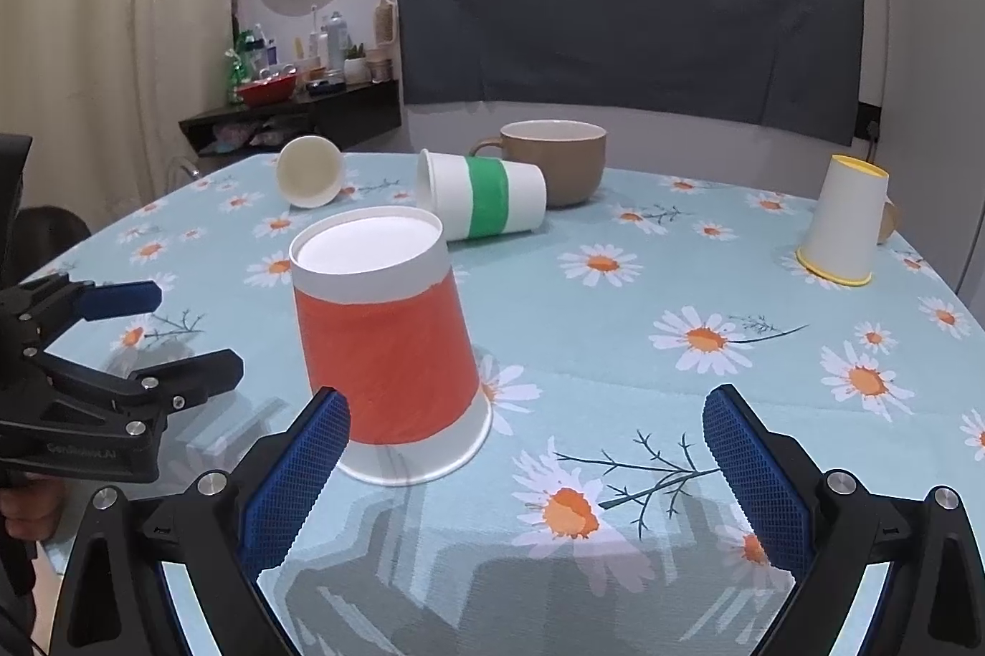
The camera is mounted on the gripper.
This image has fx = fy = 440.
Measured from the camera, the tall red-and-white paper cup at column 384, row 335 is 13 centimeters away.
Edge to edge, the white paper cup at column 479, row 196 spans 6 centimeters.
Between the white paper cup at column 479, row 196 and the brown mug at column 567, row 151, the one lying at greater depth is the brown mug.
